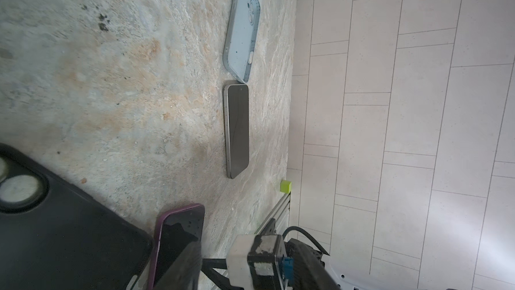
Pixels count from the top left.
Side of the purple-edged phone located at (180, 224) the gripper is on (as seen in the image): right
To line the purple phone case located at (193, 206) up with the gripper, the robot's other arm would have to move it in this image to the right.
